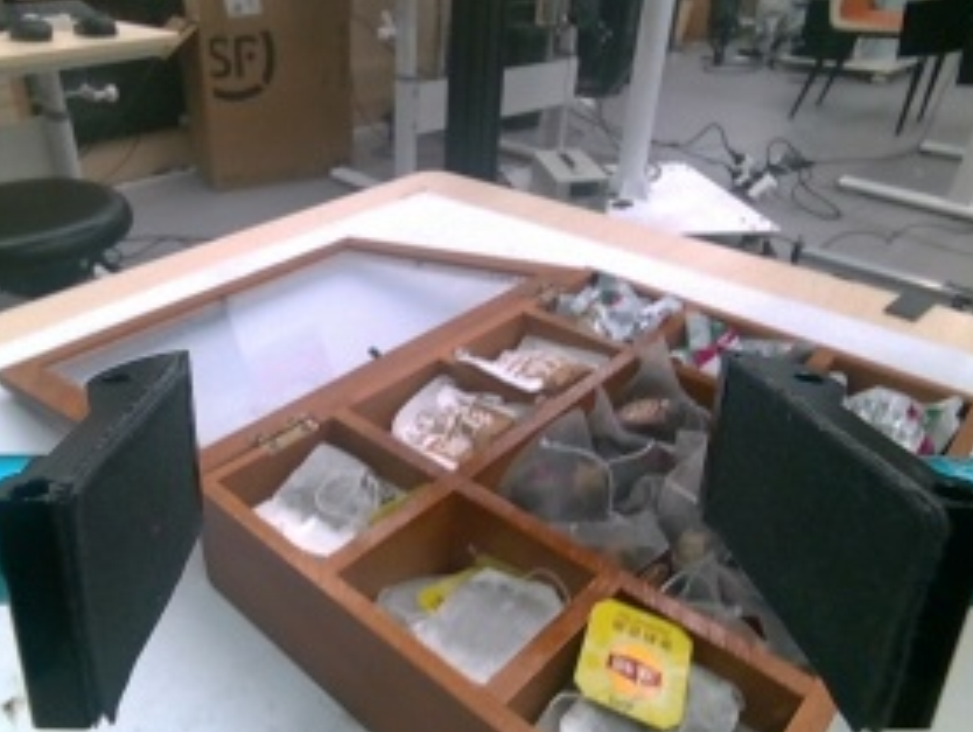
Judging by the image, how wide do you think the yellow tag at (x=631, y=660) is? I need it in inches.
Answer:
1.1 in.
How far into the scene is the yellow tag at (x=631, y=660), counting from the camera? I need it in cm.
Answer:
20.4 cm.
